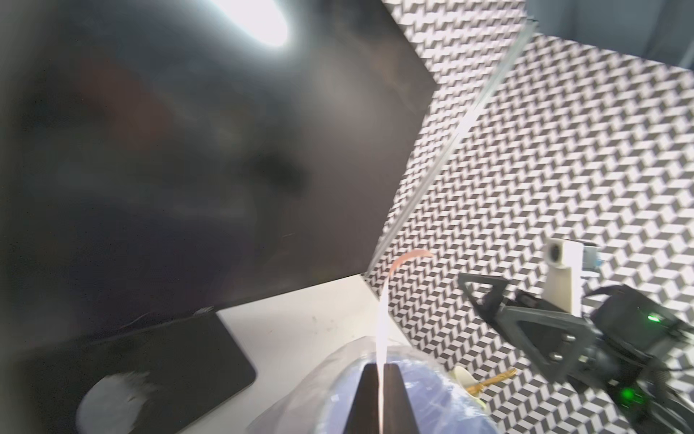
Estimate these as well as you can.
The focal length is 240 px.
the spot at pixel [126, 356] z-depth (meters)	0.340
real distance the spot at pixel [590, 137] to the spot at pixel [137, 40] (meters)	0.901
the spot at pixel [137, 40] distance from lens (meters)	0.157
